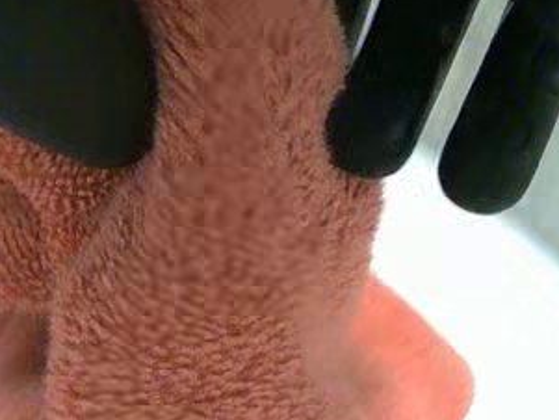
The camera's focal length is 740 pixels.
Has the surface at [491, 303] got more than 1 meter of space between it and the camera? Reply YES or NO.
NO
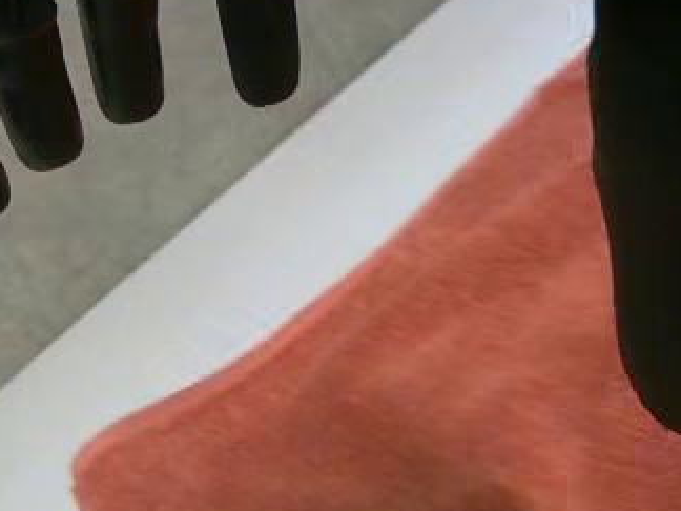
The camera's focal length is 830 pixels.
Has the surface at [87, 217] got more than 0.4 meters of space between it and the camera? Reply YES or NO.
YES
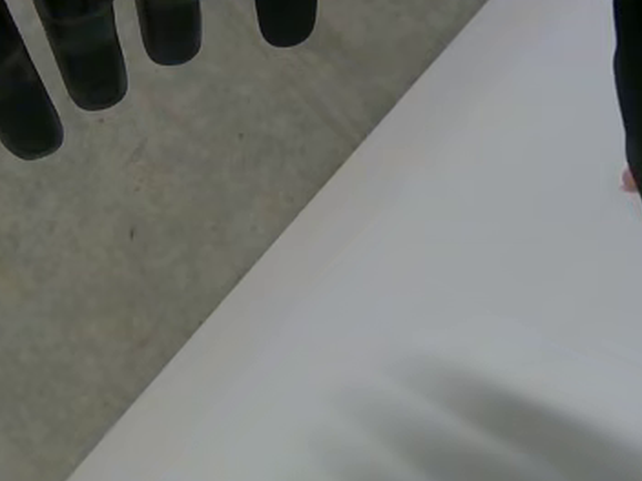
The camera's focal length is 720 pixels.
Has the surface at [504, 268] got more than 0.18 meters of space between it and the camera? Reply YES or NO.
YES
